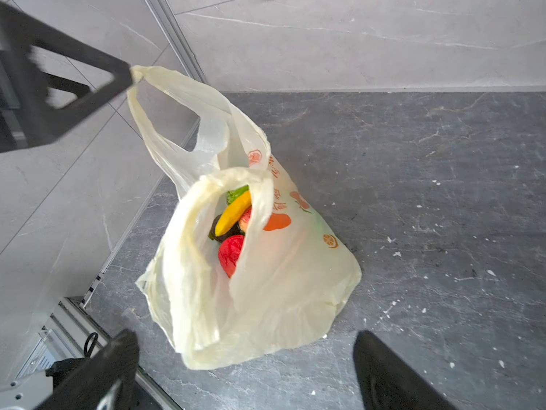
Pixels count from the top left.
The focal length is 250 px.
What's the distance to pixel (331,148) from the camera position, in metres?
0.560 metres
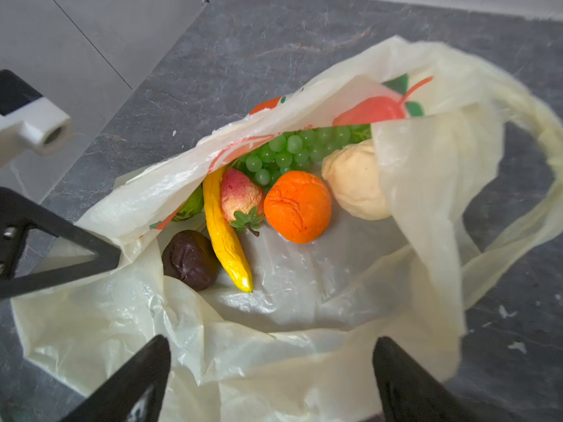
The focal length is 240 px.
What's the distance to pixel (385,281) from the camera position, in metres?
0.234 metres
